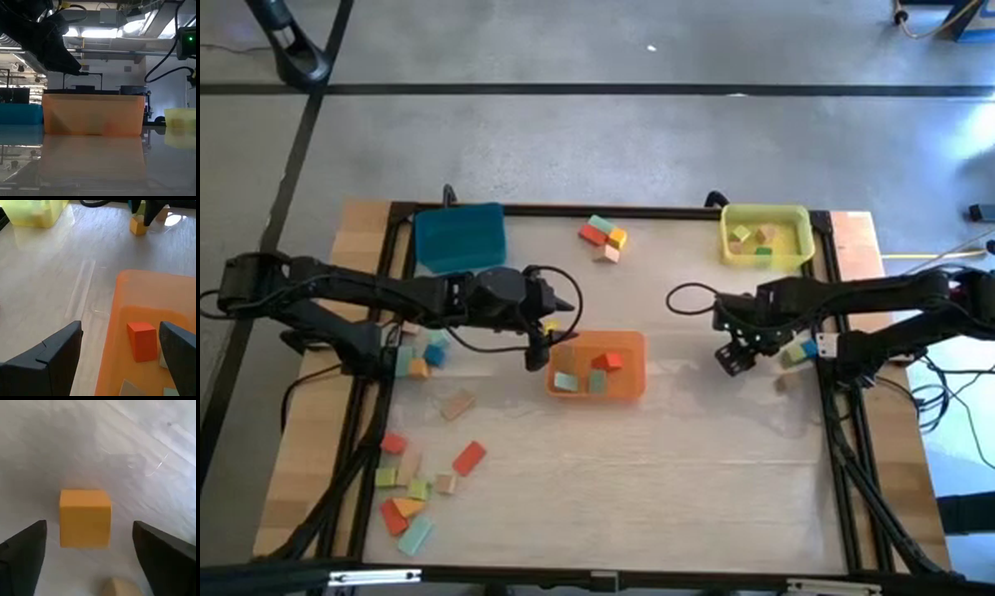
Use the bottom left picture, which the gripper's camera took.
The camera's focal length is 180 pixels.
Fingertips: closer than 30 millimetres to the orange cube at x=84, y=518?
yes

